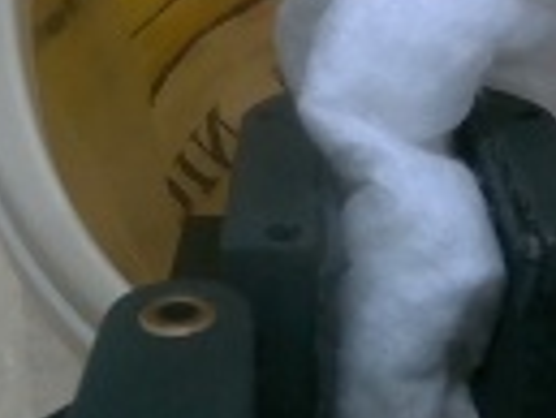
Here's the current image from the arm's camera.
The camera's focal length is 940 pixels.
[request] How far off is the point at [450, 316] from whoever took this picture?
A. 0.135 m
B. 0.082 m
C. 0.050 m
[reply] B.
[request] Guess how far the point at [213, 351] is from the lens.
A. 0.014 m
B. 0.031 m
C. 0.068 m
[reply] C.
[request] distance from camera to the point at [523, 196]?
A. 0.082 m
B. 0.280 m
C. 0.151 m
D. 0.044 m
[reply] A.
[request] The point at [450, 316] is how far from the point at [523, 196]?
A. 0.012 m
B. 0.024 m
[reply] A.
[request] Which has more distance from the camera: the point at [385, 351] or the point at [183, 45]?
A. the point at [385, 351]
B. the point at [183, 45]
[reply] B.
